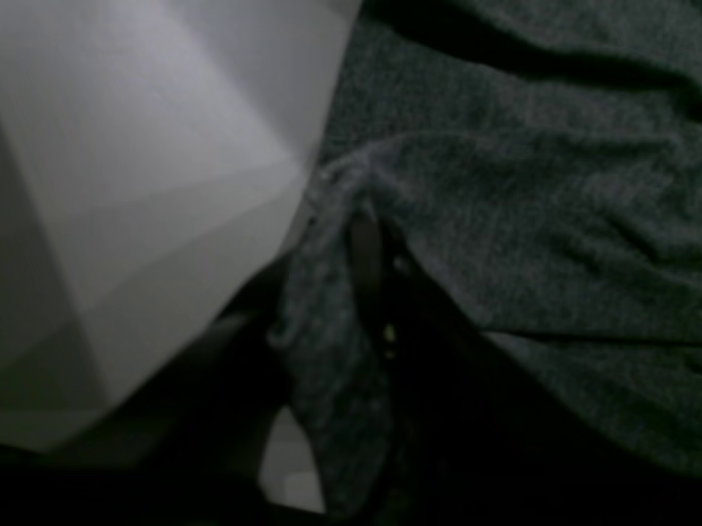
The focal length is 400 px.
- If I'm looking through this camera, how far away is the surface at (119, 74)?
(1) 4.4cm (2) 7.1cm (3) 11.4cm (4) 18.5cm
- (4) 18.5cm
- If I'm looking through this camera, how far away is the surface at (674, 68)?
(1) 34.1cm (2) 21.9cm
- (2) 21.9cm
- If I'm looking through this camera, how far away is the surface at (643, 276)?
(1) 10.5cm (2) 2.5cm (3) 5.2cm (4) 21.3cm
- (4) 21.3cm
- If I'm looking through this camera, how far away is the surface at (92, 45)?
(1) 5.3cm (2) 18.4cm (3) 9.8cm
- (2) 18.4cm
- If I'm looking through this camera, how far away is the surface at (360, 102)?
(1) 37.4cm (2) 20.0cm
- (2) 20.0cm
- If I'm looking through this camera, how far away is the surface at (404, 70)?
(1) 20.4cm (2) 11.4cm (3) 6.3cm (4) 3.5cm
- (1) 20.4cm
